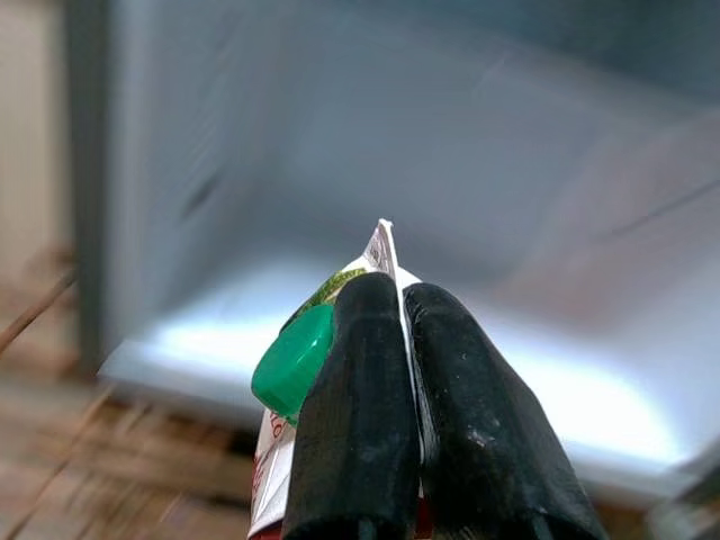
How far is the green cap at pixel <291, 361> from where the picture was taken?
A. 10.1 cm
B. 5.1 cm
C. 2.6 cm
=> A. 10.1 cm
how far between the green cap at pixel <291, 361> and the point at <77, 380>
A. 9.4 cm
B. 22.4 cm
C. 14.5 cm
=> B. 22.4 cm
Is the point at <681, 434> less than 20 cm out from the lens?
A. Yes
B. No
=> B. No
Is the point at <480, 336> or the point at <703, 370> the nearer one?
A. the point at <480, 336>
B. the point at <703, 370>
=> A. the point at <480, 336>
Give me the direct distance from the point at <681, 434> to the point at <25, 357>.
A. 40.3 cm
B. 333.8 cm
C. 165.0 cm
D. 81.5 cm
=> A. 40.3 cm
